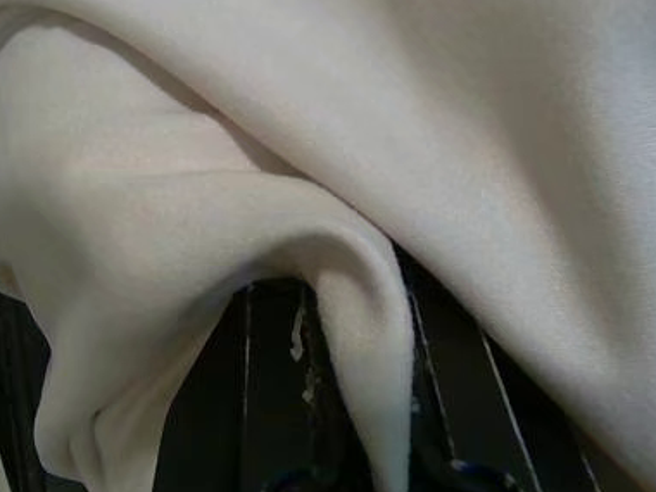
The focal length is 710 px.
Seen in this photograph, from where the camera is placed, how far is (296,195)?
0.072 metres

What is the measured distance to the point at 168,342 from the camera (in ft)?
0.257

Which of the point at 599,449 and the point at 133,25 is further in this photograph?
the point at 133,25

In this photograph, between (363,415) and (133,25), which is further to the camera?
(133,25)

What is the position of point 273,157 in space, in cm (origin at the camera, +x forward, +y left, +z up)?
(8.2, 0.6, 1.0)

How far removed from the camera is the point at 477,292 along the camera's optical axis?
0.220ft

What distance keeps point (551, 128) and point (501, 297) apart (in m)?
0.019

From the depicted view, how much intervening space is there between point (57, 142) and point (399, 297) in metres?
0.055

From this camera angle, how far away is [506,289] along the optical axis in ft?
0.220

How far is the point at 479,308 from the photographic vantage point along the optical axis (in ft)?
0.220

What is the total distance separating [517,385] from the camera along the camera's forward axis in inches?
2.59

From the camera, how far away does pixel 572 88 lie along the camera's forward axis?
71 millimetres

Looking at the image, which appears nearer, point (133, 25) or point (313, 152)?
point (313, 152)

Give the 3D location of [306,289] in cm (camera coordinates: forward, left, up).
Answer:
(7.2, 0.2, -0.4)

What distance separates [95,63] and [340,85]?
4.1cm

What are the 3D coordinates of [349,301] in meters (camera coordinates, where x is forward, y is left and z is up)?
(0.066, -0.002, -0.005)

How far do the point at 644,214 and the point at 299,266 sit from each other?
32 mm

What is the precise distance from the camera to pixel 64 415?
97 mm

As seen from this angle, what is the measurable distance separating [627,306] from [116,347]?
0.053 meters

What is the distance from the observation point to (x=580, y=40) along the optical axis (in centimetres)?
7.1
